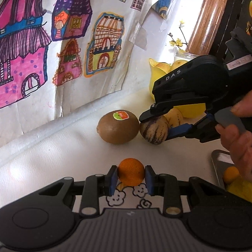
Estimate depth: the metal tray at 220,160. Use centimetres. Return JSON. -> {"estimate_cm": 25.1}
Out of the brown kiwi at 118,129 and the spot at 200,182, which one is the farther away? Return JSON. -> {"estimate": "brown kiwi at 118,129"}
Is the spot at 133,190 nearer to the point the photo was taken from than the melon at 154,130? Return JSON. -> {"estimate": true}
